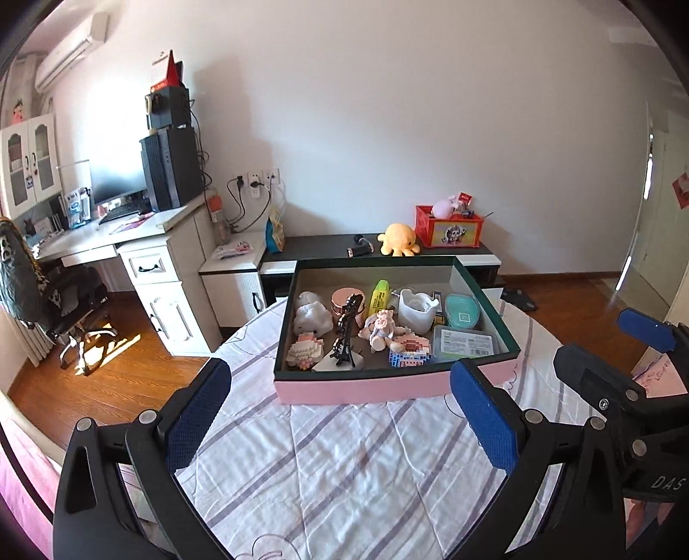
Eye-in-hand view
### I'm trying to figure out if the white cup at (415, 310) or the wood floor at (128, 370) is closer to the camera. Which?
The white cup, it seems.

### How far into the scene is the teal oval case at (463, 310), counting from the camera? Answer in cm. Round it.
Looks like 35cm.

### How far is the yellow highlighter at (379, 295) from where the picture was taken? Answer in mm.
The yellow highlighter at (379, 295) sits about 418mm away.

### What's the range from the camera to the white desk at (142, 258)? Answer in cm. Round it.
I'd say 89cm.

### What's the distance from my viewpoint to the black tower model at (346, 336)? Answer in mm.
It's about 310mm away.

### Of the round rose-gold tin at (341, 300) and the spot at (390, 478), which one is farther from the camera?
The round rose-gold tin at (341, 300), it's more distant.

